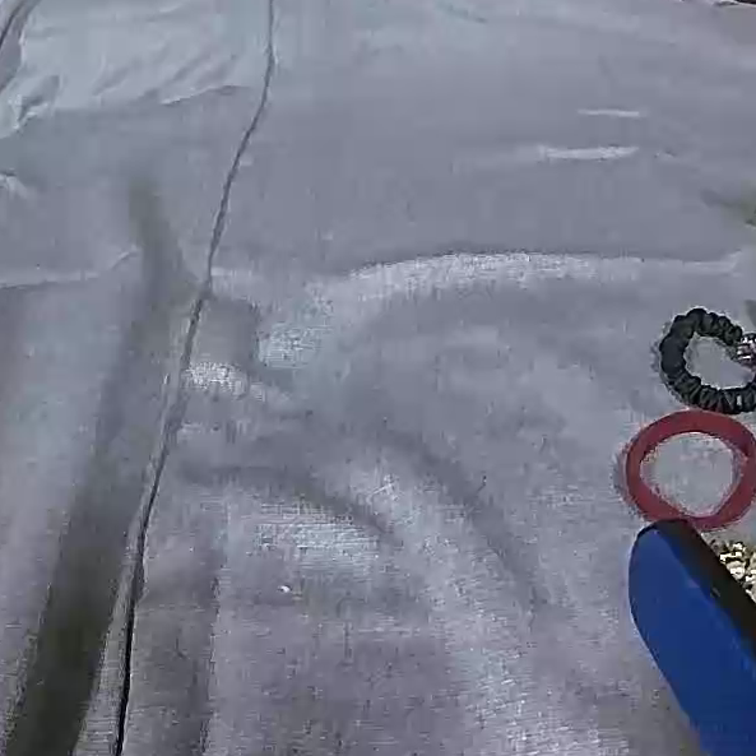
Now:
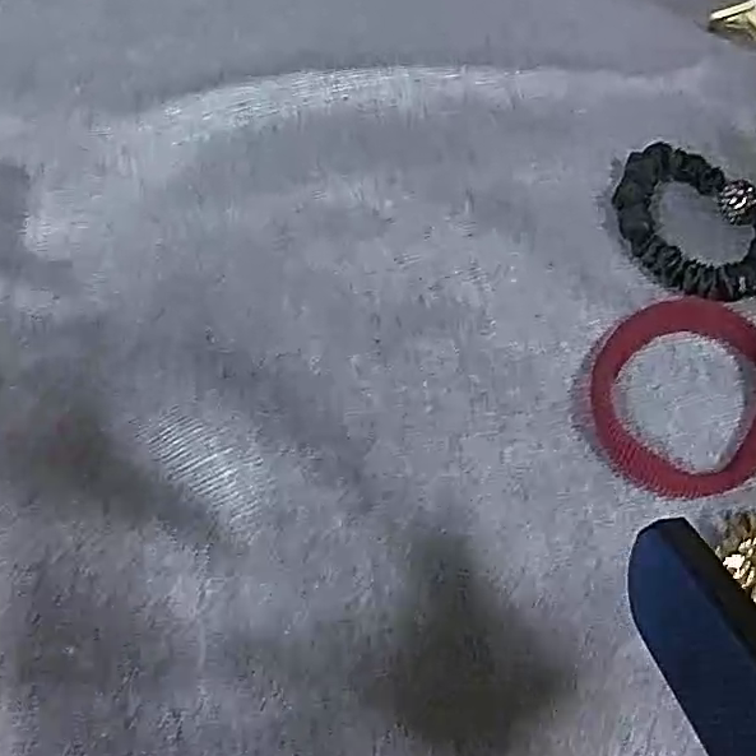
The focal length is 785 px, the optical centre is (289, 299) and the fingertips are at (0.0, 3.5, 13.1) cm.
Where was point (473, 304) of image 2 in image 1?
[556, 411]
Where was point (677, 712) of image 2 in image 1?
[675, 707]
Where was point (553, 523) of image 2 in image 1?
[593, 540]
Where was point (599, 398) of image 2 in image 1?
[632, 470]
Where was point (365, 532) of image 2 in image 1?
[472, 539]
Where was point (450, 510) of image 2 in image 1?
[527, 528]
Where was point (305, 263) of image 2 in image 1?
[449, 382]
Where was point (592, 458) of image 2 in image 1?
[623, 504]
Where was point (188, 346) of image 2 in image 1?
[371, 426]
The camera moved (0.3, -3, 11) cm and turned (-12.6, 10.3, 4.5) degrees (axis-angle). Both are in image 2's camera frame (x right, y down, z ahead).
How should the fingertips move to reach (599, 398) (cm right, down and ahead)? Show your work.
Match in image 1: (632, 470)
Lens distortion: too large to triangulate
Depth ≈ 17.5 cm
Right of the camera ≈ 7.4 cm
Down from the camera ≈ 2.4 cm
Offset = (right, down, depth) − fingertips = (7.4, 2.4, 17.5) − (0.0, 3.5, 13.1) = (7.4, -1.1, 4.4) cm
Between the fingers? no
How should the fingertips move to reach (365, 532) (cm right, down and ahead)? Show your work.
Match in image 1: (472, 539)
Lens distortion: large, but it mostly cancels out here
With the camera's turn undone = (472, 539) rotated by (12.6, -10.3, -4.5) degrees = (334, 347)
Shift in y = 347 − 532 = -185 px
Pixels from centre = 347 − 299 = 48 px
Depth = (focal length × move down − pixels from centre × move ahead) ÷ shift = (785 × (-3) − 48 × 11) ÷ (-185) = (-2355 − 528) ÷ (-185) = -2883 ÷ (-185) = 15.6 cm
Right of the camera ≈ 1.6 cm
Down from the camera ≈ 4.8 cm
Offset = (right, down, depth) − fingertips = (1.6, 4.8, 15.6) − (0.0, 3.5, 13.1) = (1.6, 1.3, 2.5) cm
Between the fingers? no
